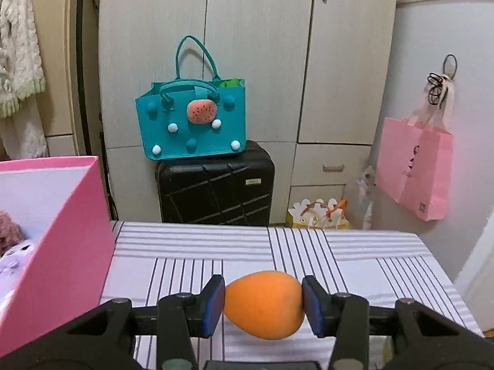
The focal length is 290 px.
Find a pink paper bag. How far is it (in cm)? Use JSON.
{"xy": [414, 164], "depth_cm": 79.5}
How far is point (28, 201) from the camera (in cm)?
24.7
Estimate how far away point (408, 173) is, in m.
0.818
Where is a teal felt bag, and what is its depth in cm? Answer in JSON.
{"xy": [186, 118], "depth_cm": 74.1}
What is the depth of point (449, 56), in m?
0.656
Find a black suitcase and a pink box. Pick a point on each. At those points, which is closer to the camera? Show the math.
Black suitcase: at (225, 188), depth ≈ 84.5 cm
Pink box: at (54, 197), depth ≈ 25.1 cm
Depths: 25.1 < 84.5
Closer to the camera: pink box
